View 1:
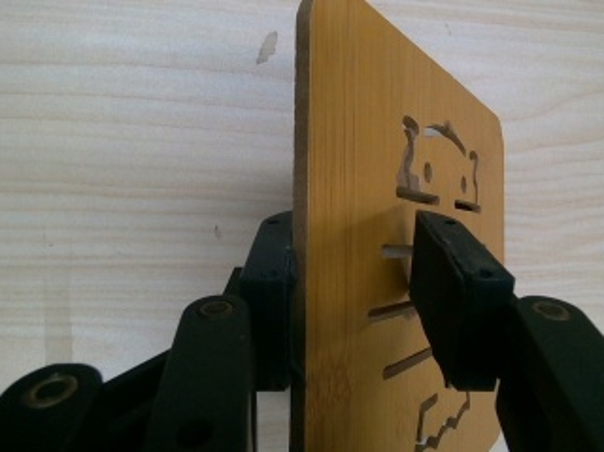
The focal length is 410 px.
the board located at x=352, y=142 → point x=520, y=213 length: 0.138 meters
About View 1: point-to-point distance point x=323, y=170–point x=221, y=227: 0.099 meters
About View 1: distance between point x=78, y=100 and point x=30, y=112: 0.018 meters
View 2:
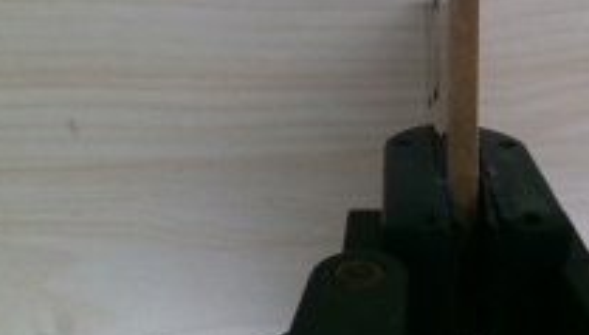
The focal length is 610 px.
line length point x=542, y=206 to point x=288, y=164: 0.142 meters
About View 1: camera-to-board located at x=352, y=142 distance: 0.085 meters
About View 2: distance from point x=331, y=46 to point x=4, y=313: 0.143 meters
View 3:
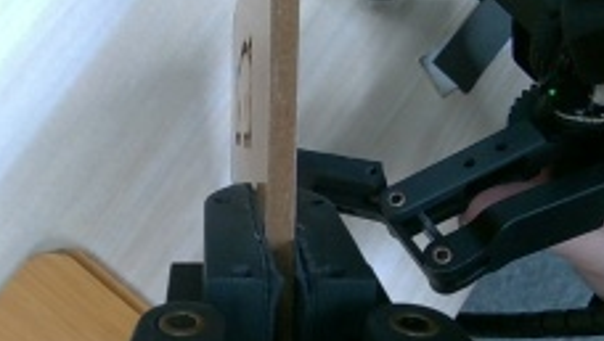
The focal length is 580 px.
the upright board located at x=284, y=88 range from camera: 0.085 meters
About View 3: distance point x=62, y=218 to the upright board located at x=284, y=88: 0.167 meters
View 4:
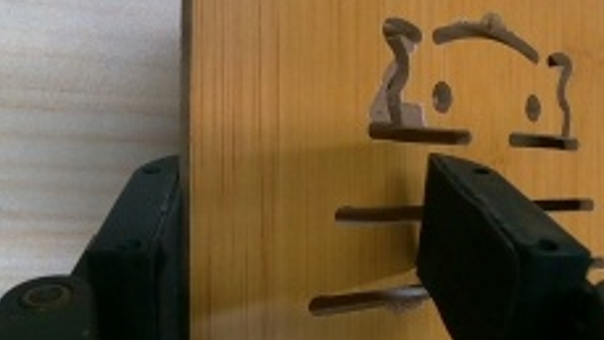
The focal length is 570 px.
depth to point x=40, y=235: 0.122 meters
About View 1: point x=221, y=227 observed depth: 0.170 meters
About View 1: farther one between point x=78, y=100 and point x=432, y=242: Point x=78, y=100
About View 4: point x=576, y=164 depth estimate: 0.136 meters
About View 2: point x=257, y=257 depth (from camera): 0.220 meters
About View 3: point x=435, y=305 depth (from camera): 0.260 meters
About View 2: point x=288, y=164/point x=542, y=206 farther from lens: Point x=288, y=164
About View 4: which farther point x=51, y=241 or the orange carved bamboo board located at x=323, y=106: Point x=51, y=241
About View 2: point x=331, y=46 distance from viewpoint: 0.214 meters
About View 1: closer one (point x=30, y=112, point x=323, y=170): Point x=323, y=170
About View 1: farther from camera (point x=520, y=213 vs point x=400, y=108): Point x=520, y=213
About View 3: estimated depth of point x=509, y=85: 0.281 meters
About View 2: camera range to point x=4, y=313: 0.226 meters
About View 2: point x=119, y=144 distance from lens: 0.220 meters
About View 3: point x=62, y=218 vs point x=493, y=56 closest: Point x=62, y=218
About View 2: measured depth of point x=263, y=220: 0.219 meters
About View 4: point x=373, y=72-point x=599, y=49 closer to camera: Point x=373, y=72
